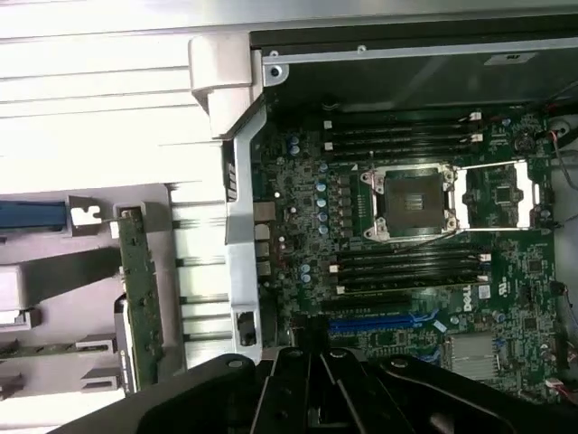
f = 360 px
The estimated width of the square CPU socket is 58 mm.
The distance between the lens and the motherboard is 350 mm.
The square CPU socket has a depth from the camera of 350 mm.
